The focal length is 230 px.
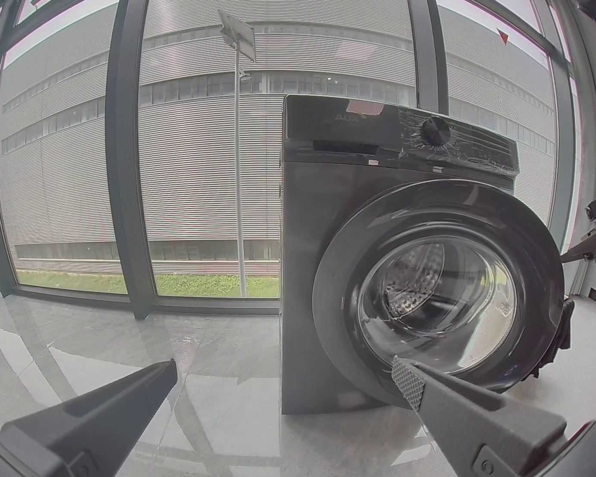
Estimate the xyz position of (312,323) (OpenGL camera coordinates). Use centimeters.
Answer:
(3.4, -18.5, -47.2)

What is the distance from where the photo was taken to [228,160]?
0.984 m

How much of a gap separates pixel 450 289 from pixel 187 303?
1.168 m

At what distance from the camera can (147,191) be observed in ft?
3.190

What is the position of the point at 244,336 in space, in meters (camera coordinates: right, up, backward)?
(-0.238, -0.447, -0.949)

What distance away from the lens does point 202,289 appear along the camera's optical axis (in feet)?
3.739

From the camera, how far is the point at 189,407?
562 millimetres

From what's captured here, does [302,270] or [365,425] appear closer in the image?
[302,270]

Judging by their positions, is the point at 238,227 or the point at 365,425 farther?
the point at 238,227

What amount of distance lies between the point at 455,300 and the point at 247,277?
926 mm

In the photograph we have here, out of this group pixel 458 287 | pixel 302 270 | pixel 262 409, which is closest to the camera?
pixel 302 270

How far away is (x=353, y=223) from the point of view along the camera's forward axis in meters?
0.389

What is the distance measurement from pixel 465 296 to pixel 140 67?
1.605m

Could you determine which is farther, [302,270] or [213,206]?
[213,206]

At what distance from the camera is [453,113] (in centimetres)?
96.6

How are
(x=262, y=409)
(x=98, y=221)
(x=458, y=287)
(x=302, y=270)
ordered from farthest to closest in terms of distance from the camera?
1. (x=98, y=221)
2. (x=262, y=409)
3. (x=458, y=287)
4. (x=302, y=270)

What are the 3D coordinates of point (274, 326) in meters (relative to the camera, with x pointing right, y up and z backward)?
(-0.111, -0.425, -1.034)

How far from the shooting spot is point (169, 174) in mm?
967

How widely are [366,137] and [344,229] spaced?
6.61 inches

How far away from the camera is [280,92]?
919 mm

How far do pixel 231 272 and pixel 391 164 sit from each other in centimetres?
95.3

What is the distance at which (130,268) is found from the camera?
90.7 centimetres

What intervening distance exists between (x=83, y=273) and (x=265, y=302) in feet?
3.861
